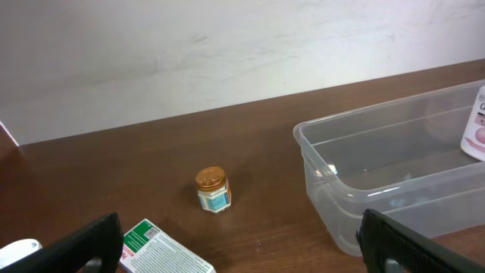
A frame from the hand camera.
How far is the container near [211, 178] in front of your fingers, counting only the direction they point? ~18.9 centimeters.
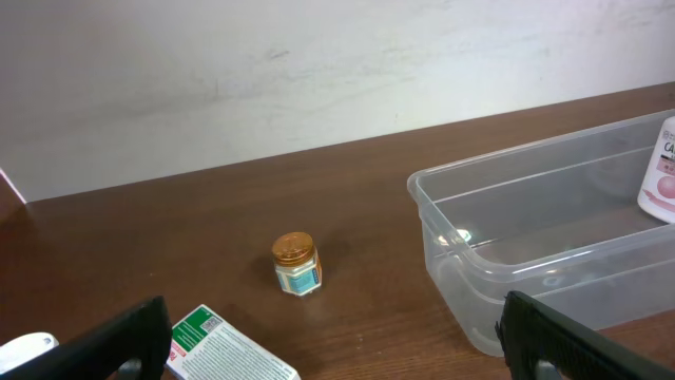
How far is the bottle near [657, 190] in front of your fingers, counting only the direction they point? ~22.0 centimeters.
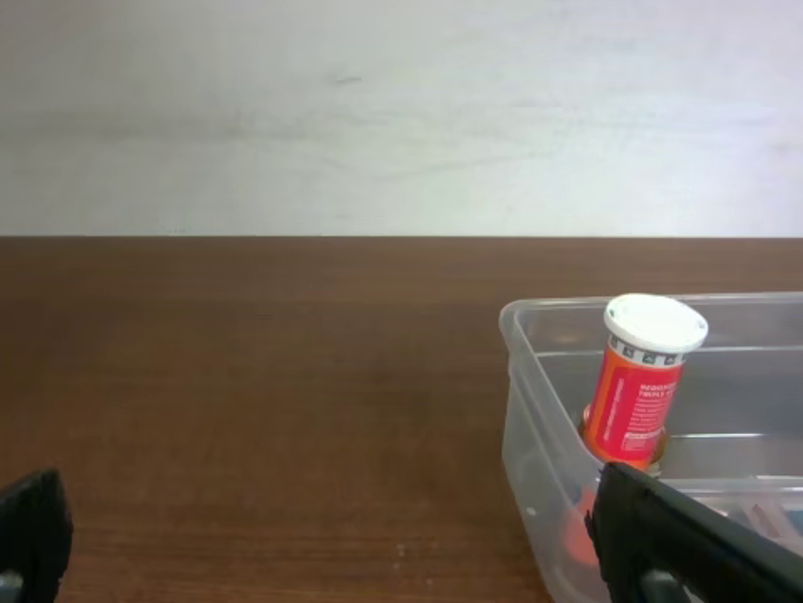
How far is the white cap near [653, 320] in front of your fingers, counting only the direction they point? ~10.9 centimeters.
